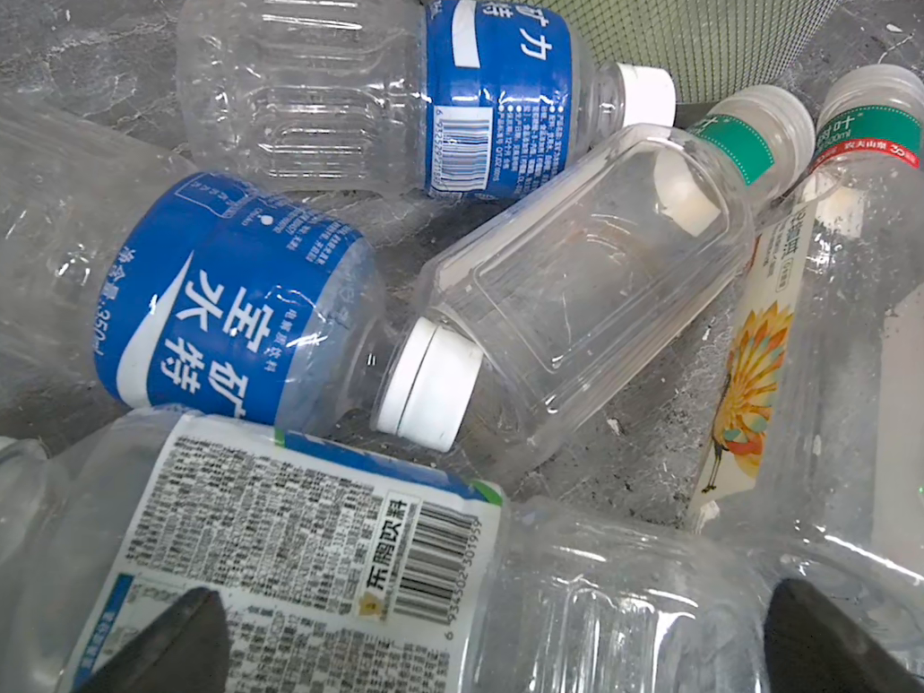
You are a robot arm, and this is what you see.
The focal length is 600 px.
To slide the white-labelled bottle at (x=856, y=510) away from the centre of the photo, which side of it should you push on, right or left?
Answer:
left
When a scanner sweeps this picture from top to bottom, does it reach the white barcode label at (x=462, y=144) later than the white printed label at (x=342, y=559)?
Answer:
no
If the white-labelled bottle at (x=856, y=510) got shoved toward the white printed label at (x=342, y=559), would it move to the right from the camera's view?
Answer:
no
